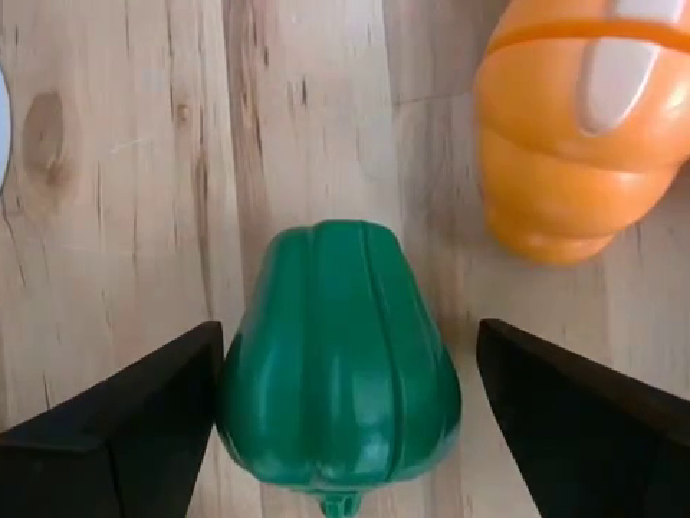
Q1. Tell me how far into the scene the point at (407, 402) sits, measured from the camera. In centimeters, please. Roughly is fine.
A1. 8

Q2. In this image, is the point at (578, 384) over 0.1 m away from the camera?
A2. no

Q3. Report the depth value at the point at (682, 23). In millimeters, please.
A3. 77

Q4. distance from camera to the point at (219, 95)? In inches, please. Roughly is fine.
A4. 5

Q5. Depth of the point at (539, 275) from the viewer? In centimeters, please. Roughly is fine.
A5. 11

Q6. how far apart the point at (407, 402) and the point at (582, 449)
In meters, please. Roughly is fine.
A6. 0.03

